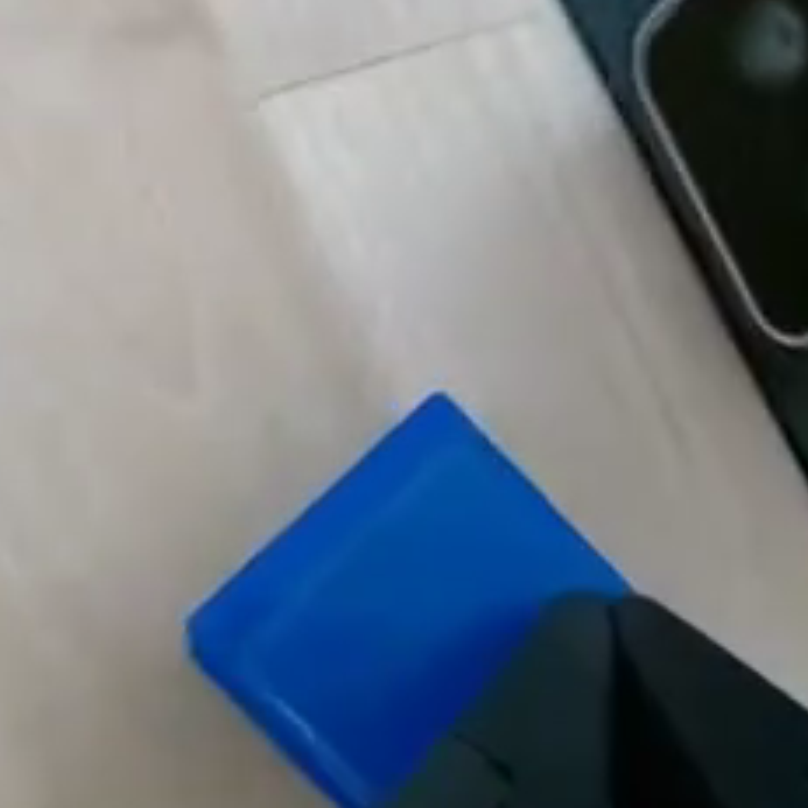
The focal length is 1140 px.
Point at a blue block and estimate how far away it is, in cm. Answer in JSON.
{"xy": [362, 617], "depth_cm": 10.3}
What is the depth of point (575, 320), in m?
0.13
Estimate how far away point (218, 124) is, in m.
0.12
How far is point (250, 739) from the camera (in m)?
0.11
